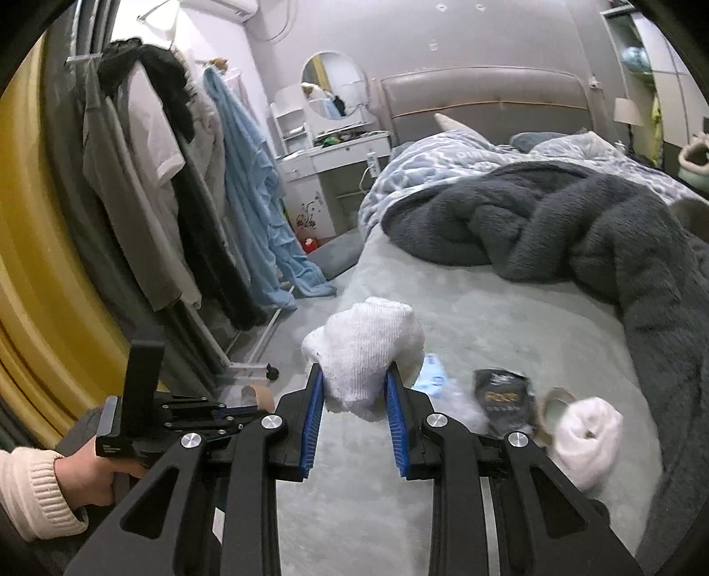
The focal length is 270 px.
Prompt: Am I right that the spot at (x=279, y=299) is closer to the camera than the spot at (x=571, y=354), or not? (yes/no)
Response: no

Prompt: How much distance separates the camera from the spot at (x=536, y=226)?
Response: Roughly 306 mm from the viewpoint.

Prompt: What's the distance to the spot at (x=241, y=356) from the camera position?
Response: Somewhere near 1119 mm.

